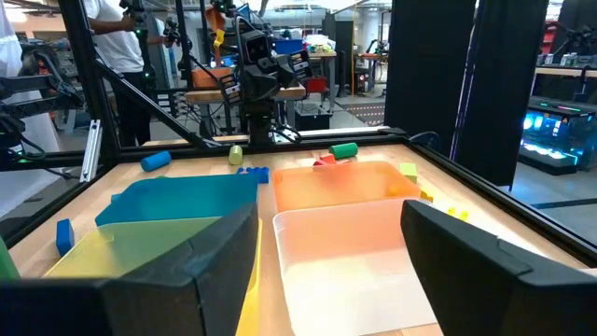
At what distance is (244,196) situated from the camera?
1.508 ft

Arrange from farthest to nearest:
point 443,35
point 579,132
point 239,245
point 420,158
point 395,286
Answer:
point 579,132 → point 443,35 → point 420,158 → point 395,286 → point 239,245

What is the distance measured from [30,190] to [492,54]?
4132 mm

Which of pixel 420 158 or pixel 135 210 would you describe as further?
pixel 420 158

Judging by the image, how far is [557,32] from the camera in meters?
2.933

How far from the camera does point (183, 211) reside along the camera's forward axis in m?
0.462

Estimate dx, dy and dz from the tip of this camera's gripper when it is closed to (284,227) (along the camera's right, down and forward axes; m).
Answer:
(-0.025, 0.046, 0.228)

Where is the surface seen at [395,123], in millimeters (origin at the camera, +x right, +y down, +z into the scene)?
(733, -337, 2268)

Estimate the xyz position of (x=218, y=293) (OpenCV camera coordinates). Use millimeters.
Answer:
(-18, 29, 70)

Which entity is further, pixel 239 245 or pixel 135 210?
pixel 135 210

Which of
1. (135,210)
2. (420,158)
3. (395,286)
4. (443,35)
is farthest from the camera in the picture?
(443,35)

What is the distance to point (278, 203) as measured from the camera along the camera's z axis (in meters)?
0.474

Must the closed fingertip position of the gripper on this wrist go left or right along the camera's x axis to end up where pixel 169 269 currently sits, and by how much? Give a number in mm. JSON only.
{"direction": "left", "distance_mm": 36}

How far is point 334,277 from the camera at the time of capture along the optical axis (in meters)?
0.331

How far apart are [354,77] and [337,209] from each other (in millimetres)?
4790

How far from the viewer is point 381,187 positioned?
0.488 metres

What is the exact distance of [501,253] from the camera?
68mm

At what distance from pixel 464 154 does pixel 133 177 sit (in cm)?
230.3

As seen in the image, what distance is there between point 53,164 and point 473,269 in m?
0.988

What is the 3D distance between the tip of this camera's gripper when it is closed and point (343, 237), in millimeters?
259

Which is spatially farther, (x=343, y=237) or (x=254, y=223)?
(x=343, y=237)

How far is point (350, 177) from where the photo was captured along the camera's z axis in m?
0.500

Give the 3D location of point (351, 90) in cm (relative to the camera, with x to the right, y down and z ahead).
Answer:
(86.4, -127.2, 491.5)

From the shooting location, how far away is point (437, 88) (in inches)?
84.53

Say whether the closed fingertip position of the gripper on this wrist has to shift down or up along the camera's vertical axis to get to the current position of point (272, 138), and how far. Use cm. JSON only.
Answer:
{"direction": "up", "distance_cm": 9.8}

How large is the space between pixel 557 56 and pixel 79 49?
12.644ft
